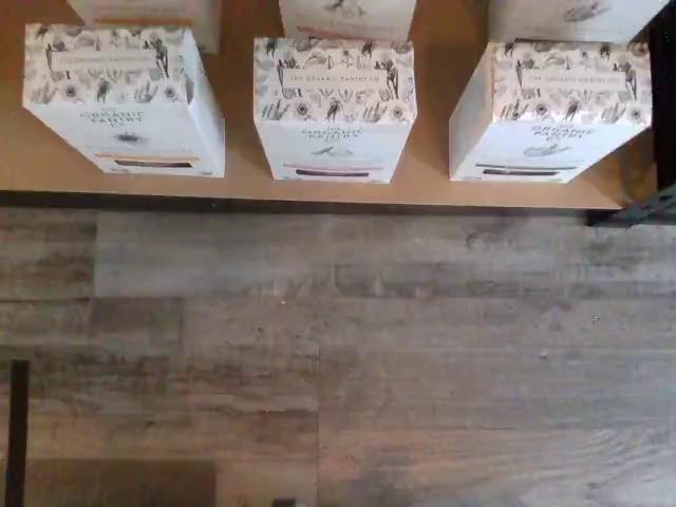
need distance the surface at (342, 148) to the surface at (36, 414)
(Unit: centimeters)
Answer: They're about 44.0 cm apart.
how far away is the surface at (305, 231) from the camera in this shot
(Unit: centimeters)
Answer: Approximately 71.8 cm.
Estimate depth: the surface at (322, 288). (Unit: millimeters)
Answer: About 708 mm from the camera.
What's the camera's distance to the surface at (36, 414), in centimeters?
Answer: Around 68.1 cm.
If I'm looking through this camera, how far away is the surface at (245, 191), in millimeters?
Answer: The depth is 650 mm.
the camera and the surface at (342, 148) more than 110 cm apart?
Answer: no
